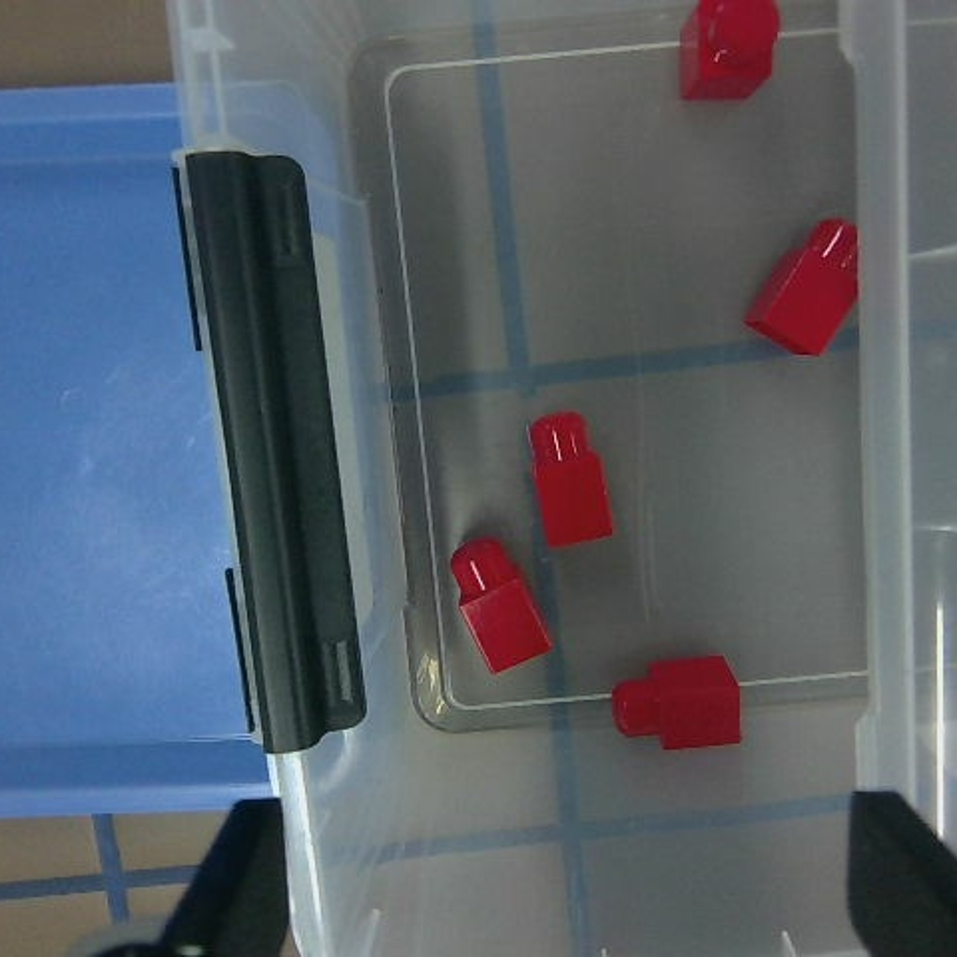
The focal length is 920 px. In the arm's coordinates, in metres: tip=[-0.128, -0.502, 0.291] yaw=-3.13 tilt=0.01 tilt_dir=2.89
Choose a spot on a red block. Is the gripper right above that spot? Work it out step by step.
Red block: at (806, 300)
Going straight down, the gripper lands at: (512, 531)
Offset right in the image ≈ 0.126 m
Offset up in the image ≈ 0.104 m
Image right, in the arm's axes = (cos(yaw), sin(yaw)) = (cos(-3.13), sin(-3.13)) = (-1.000, -0.012)
Image up, in the arm's axes = (-sin(yaw), cos(yaw)) = (0.012, -1.000)
Move = offset right × image right + offset up × image up = 0.126 × (-1.000, -0.012) + 0.104 × (0.012, -1.000) = (-0.125, -0.106) m
Target = tip + move = (-0.128, -0.502) + (-0.125, -0.106) = (-0.253, -0.608) m
Distance to move = √((-0.125)² + (-0.106)²) = 0.164 m
Lined up (within 0.02 m)? 0.164 ≥ 0.02, so no
